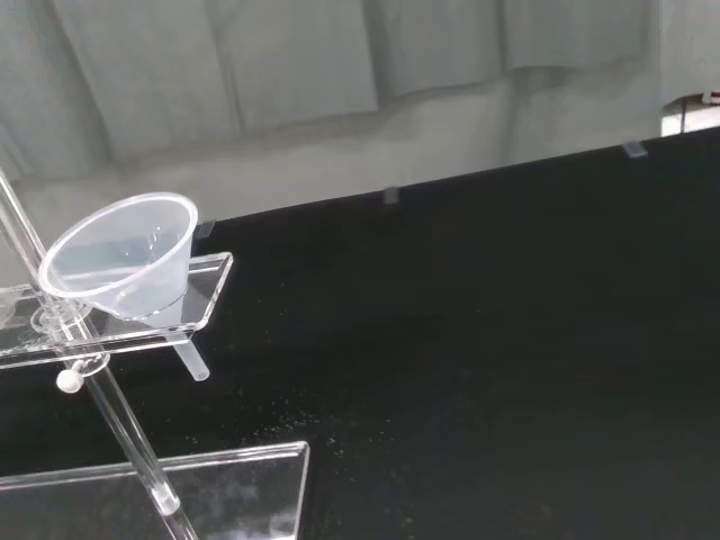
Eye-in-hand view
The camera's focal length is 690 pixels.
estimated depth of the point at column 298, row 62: 111 centimeters
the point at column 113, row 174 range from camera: 126 centimeters
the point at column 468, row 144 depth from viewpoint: 128 centimeters
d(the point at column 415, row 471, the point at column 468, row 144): 90 centimeters
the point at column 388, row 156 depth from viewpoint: 130 centimeters
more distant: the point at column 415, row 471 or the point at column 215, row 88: the point at column 215, row 88
